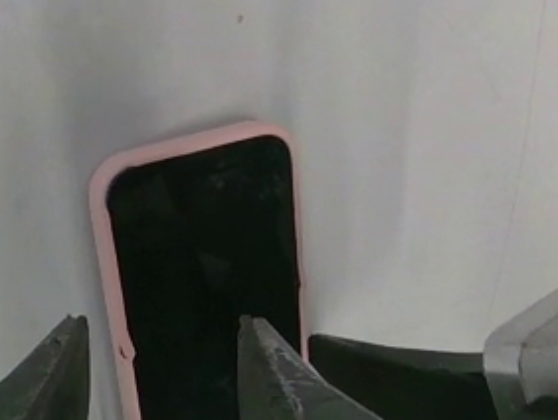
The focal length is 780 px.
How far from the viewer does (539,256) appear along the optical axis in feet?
1.30

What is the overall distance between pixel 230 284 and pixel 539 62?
0.18 meters

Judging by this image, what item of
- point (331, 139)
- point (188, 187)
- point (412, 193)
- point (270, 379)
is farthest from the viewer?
point (412, 193)

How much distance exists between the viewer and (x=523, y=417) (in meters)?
0.15

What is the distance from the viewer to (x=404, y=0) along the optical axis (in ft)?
0.99

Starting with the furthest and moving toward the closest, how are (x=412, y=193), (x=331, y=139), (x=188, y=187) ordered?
1. (x=412, y=193)
2. (x=331, y=139)
3. (x=188, y=187)

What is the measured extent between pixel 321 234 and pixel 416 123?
60 mm

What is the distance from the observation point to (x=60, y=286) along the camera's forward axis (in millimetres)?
248

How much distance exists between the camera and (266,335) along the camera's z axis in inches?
5.27

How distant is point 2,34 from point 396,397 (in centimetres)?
17.8

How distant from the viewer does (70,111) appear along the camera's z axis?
234 millimetres

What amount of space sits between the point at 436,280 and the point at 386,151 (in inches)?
2.82

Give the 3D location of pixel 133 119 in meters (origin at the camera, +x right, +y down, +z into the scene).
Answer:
(-0.047, -0.029, 0.248)

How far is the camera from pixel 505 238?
37.8 cm

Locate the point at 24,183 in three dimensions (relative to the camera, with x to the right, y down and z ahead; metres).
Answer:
(-0.078, -0.009, 0.232)

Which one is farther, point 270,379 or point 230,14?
point 230,14

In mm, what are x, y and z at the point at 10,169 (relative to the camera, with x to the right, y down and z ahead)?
(-81, -13, 228)

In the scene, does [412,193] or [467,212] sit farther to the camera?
[467,212]

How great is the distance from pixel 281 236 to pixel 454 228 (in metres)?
0.10

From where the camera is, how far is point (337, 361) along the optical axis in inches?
11.88

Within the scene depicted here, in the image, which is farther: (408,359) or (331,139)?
(331,139)

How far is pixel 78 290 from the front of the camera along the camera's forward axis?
0.826 ft

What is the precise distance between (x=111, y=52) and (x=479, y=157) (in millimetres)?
180
